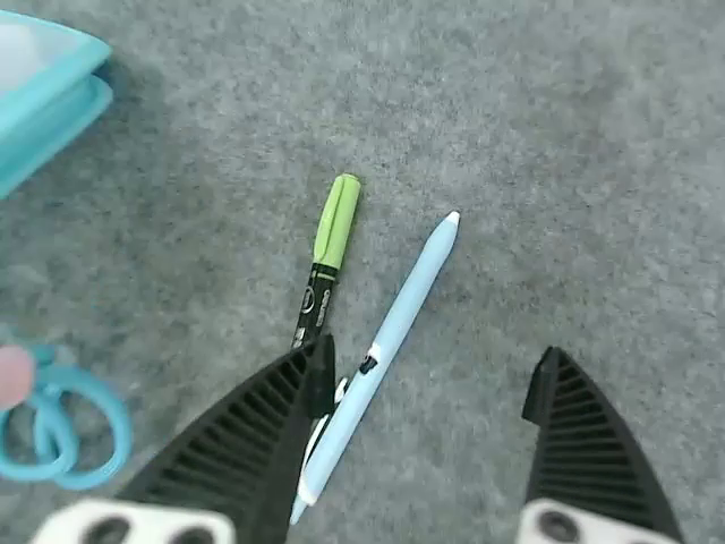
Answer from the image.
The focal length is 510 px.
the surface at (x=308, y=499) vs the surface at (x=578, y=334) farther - The surface at (x=578, y=334)
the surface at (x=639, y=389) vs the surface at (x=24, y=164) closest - The surface at (x=24, y=164)
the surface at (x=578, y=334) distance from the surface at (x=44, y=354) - 23 centimeters
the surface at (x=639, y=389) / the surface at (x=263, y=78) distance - 22 centimeters
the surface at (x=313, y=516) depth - 21 centimeters
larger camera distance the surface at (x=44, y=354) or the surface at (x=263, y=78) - The surface at (x=263, y=78)
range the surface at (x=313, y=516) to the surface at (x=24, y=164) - 18 centimeters
